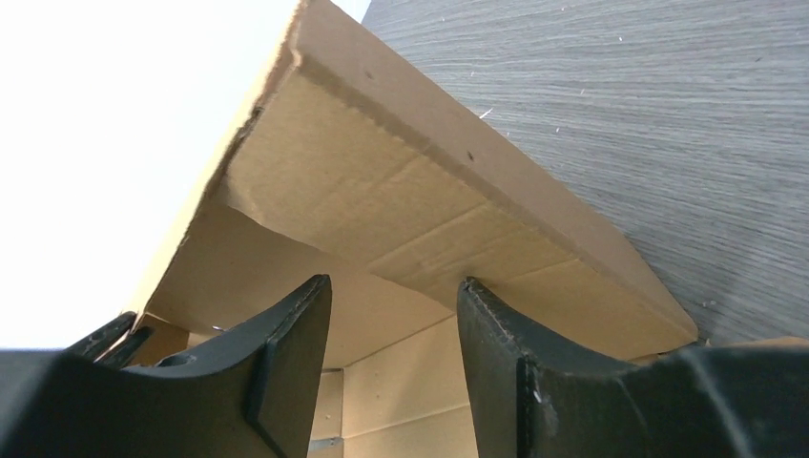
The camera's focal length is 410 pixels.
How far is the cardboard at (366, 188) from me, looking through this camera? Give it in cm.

The depth is 11 centimetres.

